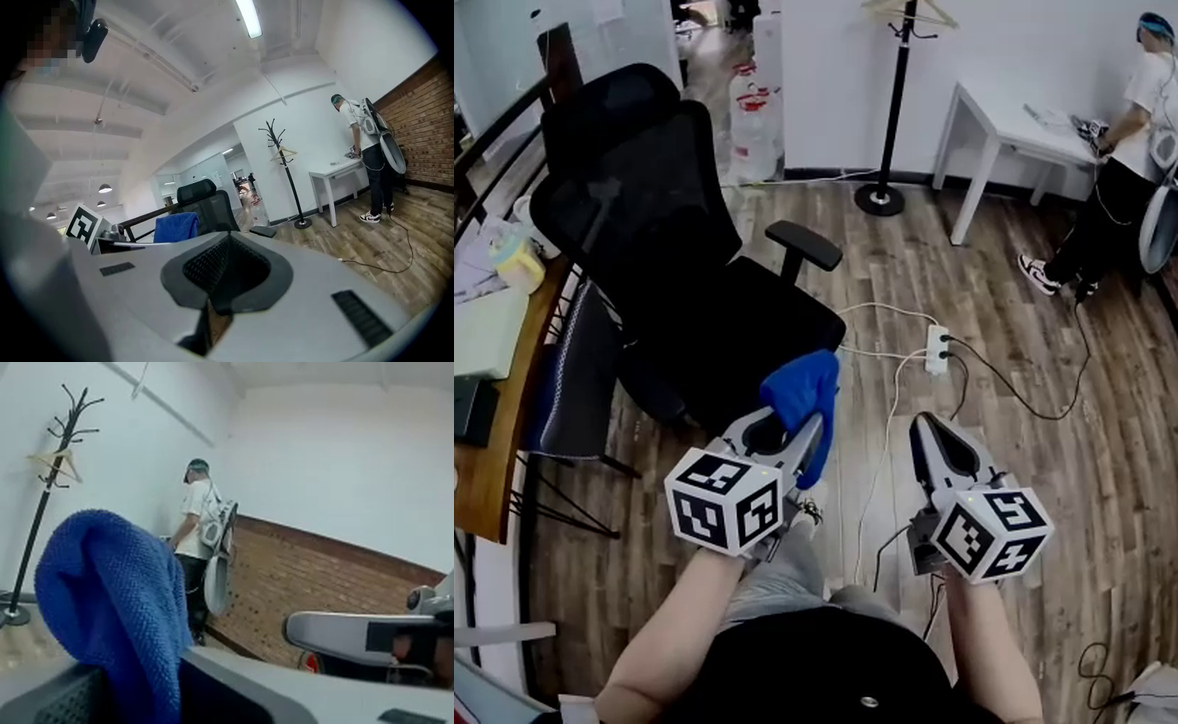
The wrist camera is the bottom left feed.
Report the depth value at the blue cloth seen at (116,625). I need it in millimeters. Around 78 mm
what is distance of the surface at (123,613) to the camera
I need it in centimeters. Around 7.6 cm
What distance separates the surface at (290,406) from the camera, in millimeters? Around 2796 mm
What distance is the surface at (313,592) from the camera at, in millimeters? Around 2426 mm
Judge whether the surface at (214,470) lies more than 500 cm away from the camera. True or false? False
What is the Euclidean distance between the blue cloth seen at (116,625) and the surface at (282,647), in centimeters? Around 262.0 cm
